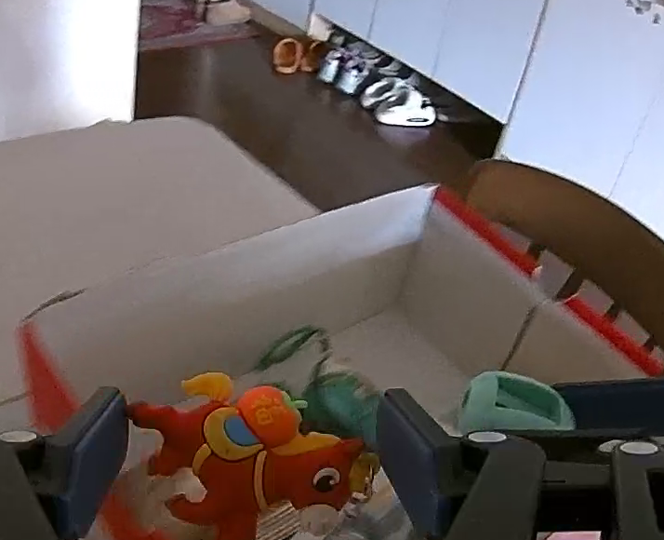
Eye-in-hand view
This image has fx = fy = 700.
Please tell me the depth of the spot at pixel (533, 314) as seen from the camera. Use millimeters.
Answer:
419 mm
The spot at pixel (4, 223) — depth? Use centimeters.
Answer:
50.3 cm
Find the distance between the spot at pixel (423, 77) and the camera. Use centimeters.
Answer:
248.3 cm
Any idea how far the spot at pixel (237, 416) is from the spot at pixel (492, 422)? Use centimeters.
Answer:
8.7 cm
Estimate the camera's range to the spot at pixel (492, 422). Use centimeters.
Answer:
20.1 cm
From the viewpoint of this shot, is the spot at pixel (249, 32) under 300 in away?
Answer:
yes
